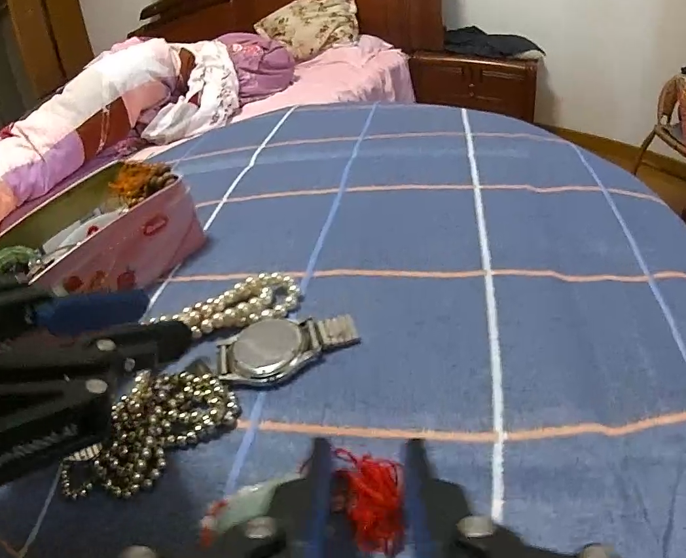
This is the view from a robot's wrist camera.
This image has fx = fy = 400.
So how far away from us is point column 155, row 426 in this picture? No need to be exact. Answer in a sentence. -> The distance from the camera to point column 155, row 426 comes out to 0.14 m.
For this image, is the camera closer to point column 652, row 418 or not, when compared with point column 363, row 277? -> Yes
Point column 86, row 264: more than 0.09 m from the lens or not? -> Yes
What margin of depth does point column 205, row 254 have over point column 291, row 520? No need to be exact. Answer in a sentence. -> Depth-wise, point column 205, row 254 exceeds point column 291, row 520 by 0.17 m.
